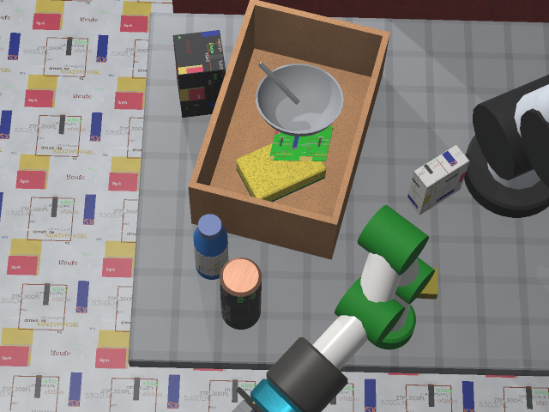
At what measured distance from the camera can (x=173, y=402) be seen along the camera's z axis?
261.3 cm

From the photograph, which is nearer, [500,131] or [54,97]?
[500,131]

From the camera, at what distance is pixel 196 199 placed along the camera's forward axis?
1.822 metres

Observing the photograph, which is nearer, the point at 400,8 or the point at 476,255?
the point at 476,255

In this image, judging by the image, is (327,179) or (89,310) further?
(89,310)

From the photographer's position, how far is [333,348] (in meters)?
1.467

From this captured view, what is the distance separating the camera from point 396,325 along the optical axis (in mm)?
1785

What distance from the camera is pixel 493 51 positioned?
6.639ft

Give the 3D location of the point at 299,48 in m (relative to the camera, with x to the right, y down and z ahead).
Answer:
(0.036, -0.226, 1.980)

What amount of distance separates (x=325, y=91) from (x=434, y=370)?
1.351ft

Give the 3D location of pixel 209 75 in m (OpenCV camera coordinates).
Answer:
(-0.088, -0.178, 1.868)

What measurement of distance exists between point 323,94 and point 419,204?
0.666 feet

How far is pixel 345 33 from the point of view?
1.910 m

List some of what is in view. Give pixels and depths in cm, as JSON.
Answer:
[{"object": "bottle", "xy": [210, 246], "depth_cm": 177.2}, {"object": "card", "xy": [301, 147], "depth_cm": 189.5}]

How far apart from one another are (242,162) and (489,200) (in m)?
0.344

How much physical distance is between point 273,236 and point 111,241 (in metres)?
0.939

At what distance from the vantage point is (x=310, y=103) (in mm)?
1920

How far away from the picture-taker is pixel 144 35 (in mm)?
2943
